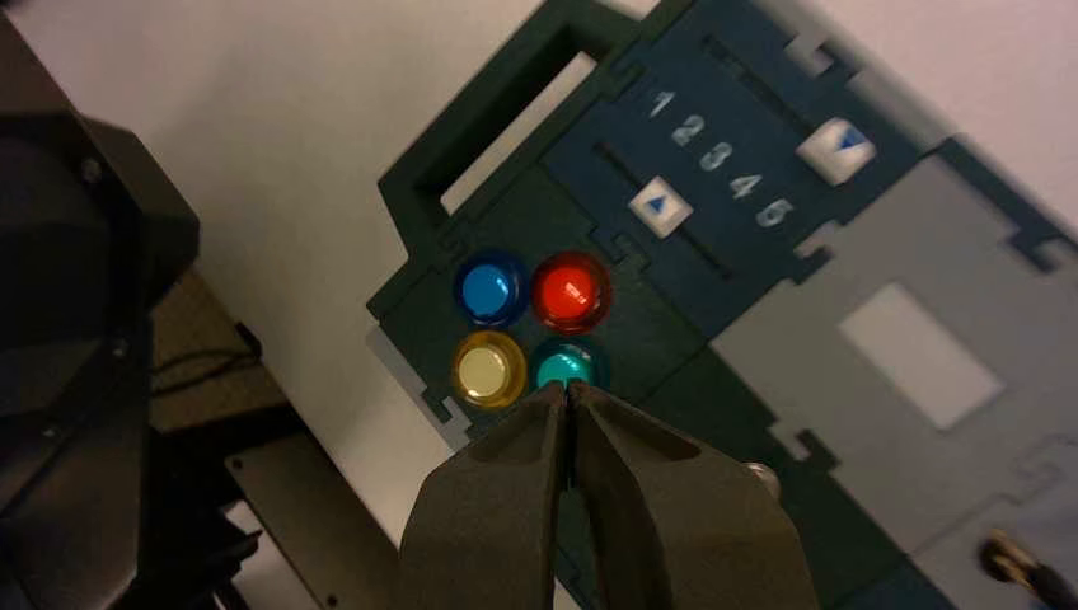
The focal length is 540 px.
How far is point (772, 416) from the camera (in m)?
0.20
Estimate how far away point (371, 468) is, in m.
0.34
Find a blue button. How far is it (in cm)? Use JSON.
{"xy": [484, 291], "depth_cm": 22.6}
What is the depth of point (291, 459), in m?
0.50
